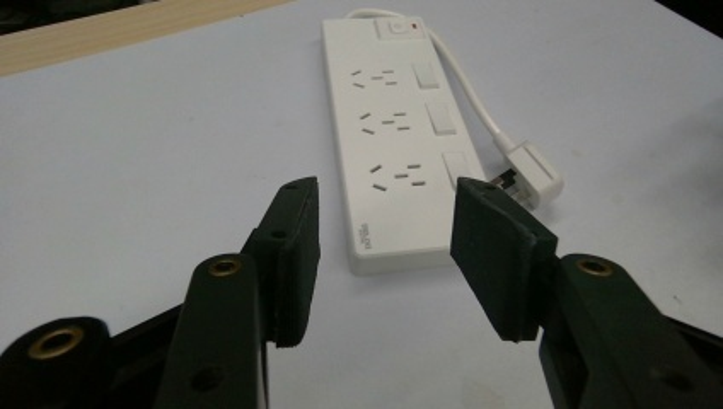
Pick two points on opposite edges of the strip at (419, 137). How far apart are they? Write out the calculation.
Real span ≈ 8.5 cm
Endpoints: (338, 148), (468, 131)
Span in pixels = √((468 - 338)² + (148 - 131)²) = 131 px
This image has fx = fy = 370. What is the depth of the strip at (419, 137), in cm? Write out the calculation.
Distance = focal length × real span / span in pixels = 370 × 8.5 / 131 = 24.0 cm
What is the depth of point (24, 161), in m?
0.247
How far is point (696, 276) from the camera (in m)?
0.219
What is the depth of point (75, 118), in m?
0.269
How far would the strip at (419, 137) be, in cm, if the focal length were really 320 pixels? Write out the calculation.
Distance = focal length × real span / span in pixels = 320 × 8.5 / 131 = 20.8 cm
